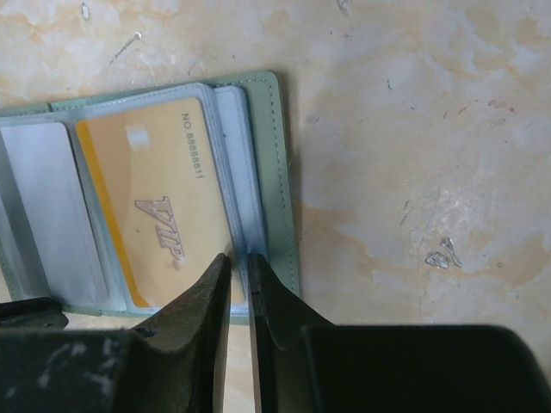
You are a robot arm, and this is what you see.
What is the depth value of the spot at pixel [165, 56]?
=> 14.2 cm
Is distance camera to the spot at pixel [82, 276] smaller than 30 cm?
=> yes
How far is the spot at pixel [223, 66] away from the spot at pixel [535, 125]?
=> 10.7 cm
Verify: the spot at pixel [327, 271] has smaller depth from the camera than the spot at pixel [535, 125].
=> no
